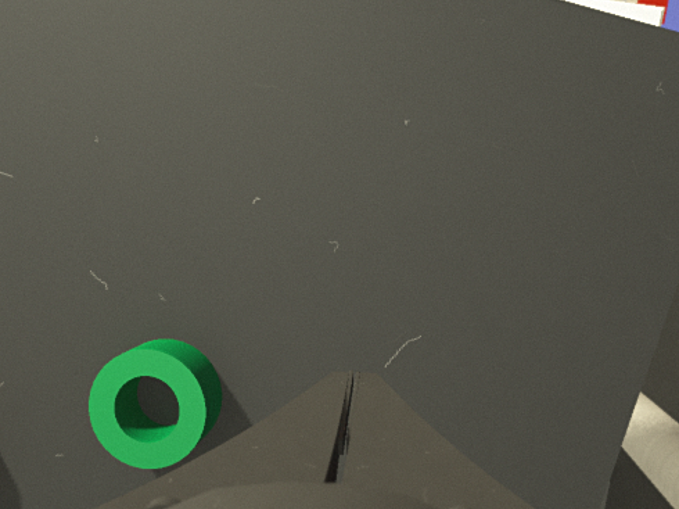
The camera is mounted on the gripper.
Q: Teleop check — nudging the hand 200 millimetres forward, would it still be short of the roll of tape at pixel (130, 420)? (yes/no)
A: no
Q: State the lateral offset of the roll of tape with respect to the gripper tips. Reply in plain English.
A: Maybe 117 millimetres to the left.
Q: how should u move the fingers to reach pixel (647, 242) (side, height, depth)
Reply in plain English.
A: Move 129 millimetres to the right, 9 millimetres up and 108 millimetres forward.
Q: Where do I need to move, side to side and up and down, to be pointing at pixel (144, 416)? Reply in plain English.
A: Move the gripper 115 millimetres to the left and 82 millimetres down.
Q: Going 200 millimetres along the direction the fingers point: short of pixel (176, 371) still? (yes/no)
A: no
